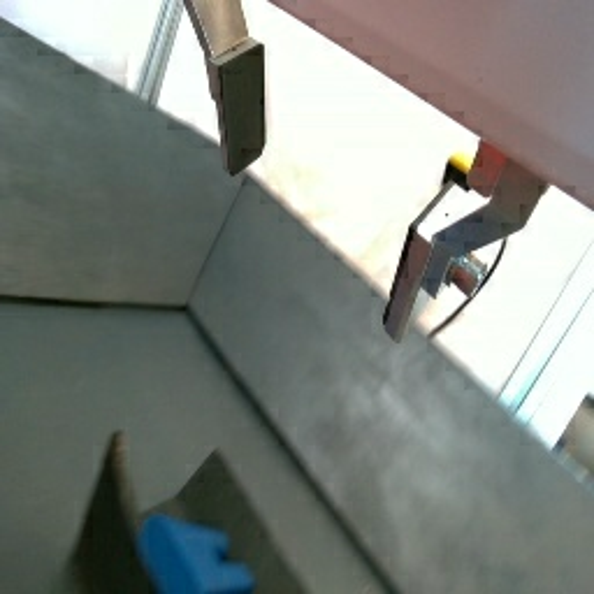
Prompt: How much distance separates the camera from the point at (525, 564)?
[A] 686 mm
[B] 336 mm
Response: [B]

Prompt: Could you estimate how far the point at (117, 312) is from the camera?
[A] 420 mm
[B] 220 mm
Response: [A]

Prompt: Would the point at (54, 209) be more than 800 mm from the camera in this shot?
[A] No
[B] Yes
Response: [A]

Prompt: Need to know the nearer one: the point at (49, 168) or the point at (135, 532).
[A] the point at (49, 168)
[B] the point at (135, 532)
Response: [B]

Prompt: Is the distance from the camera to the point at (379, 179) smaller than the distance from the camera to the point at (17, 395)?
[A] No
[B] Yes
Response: [A]

